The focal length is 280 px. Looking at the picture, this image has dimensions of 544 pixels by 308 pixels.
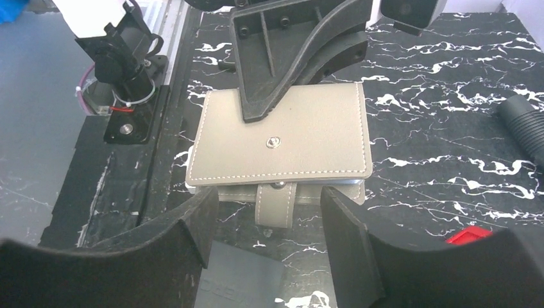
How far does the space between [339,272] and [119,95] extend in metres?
0.46

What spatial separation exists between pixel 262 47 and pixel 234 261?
0.800ft

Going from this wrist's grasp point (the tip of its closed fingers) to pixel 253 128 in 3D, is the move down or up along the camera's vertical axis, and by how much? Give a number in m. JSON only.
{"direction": "up", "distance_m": 0.037}

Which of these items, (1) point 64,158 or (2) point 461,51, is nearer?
(1) point 64,158

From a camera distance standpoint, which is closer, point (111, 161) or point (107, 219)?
point (107, 219)

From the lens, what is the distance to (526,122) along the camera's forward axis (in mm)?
427

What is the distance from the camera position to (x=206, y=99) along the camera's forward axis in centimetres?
19.2

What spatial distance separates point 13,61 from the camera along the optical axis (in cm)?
53.0

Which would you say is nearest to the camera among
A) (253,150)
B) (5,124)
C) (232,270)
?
(253,150)

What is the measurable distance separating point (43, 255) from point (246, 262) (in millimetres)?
310

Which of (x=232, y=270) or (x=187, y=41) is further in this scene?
(x=187, y=41)

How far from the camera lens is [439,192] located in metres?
0.40

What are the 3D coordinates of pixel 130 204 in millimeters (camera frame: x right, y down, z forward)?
(-200, 67, 390)

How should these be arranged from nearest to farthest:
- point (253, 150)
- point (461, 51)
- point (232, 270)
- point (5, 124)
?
point (253, 150)
point (232, 270)
point (5, 124)
point (461, 51)

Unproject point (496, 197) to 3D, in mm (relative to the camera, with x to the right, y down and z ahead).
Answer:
(324, 59, 398)

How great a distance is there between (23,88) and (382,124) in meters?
0.63

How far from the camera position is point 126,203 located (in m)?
0.39

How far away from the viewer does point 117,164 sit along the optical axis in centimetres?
42.0

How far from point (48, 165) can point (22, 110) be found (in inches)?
5.52

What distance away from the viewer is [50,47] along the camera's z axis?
55.0 cm

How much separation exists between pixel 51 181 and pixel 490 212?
2.070 ft

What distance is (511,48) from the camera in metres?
0.56

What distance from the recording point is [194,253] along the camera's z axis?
95 millimetres

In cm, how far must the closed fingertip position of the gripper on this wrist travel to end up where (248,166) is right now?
1.9

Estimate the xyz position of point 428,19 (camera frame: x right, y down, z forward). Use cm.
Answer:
(11.7, -10.3, 20.6)

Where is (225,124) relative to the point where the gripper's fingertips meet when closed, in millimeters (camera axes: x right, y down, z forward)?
(-28, -40, 26)

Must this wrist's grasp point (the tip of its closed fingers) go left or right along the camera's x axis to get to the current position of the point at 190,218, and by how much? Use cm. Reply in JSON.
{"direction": "left", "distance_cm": 2.6}
